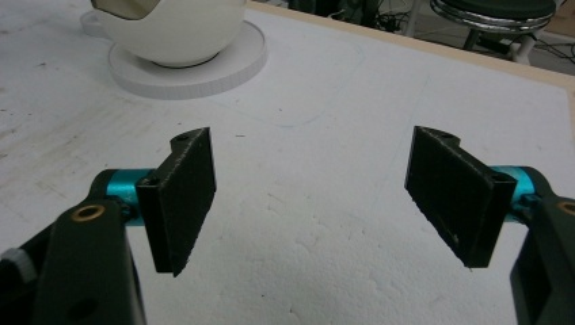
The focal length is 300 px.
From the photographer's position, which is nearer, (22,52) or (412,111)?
(412,111)

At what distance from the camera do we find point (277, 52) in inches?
13.20

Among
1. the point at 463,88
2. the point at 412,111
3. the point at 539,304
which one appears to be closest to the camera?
the point at 539,304

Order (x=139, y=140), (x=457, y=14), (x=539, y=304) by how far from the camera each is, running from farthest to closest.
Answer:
(x=457, y=14) > (x=139, y=140) > (x=539, y=304)

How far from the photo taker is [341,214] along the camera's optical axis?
190mm

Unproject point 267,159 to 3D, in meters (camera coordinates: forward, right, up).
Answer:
(0.222, -0.014, 0.002)

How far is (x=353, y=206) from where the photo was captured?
194mm

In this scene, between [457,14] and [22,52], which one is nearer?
[22,52]

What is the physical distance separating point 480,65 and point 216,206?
1.080ft

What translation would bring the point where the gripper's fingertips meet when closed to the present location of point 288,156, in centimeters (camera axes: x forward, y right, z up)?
(11.2, -0.8, 1.1)

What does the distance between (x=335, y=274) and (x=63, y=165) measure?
20.8 cm

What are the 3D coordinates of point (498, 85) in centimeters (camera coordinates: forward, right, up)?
(29.2, 21.1, 7.6)

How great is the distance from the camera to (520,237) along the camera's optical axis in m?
0.179

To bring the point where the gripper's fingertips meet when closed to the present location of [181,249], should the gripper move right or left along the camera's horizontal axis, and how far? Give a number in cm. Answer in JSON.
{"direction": "left", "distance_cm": 3.8}

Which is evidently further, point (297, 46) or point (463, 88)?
point (297, 46)

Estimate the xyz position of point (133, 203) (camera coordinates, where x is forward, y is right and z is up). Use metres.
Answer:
(0.080, -0.042, -0.011)

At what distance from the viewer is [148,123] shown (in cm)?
24.9

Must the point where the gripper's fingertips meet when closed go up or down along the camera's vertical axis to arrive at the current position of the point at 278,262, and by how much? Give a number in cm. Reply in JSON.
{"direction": "down", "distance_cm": 5.1}

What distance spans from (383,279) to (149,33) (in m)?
0.246

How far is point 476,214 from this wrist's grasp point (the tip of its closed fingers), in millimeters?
55

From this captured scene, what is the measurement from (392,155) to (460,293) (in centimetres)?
10.3

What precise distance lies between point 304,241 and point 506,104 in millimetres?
236

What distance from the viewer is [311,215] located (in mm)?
189

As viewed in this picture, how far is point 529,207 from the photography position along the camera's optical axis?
0.250 ft

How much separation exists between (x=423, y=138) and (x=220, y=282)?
0.412 feet

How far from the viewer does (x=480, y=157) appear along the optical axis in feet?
0.739

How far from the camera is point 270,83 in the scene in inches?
11.51
